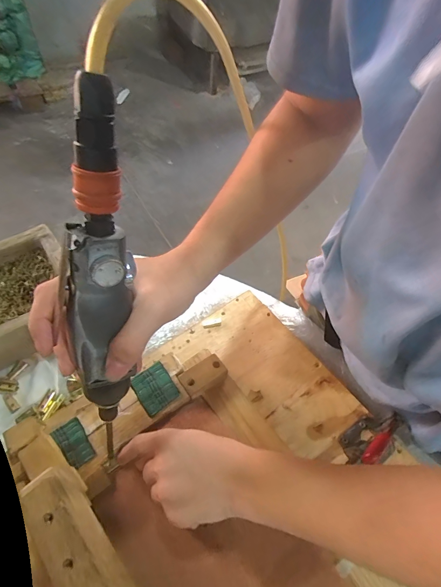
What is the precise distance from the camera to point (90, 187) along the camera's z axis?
19.8 cm

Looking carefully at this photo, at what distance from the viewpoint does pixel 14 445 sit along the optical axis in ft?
1.190

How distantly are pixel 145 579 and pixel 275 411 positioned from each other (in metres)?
0.236

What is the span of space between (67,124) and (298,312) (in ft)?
7.541

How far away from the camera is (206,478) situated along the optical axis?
12.11 inches

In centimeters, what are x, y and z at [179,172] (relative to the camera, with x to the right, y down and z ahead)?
(-23.8, -71.2, 196.9)

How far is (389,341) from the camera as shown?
267 millimetres

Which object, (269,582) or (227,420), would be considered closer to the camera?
(269,582)

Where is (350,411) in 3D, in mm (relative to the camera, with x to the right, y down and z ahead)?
(184, 167, 475)

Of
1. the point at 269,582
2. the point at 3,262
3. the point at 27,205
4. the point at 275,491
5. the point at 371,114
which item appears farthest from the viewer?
the point at 27,205

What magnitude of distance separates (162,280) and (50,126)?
239.4 cm

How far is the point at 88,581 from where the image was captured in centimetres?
26.0

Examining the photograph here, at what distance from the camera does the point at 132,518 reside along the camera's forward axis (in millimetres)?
349

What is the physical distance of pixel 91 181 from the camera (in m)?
0.197

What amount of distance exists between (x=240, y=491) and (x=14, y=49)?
9.102ft

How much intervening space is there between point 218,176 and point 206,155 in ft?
0.563

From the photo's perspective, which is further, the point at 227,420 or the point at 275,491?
the point at 227,420

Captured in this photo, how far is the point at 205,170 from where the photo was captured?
206.3cm

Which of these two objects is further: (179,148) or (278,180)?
(179,148)

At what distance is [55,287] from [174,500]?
21.7cm

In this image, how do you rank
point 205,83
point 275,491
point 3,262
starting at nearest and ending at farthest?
point 275,491 → point 3,262 → point 205,83

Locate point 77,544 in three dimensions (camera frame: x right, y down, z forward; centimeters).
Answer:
(-11.4, 20.2, 27.0)

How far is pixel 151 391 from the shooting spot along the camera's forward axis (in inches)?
16.66
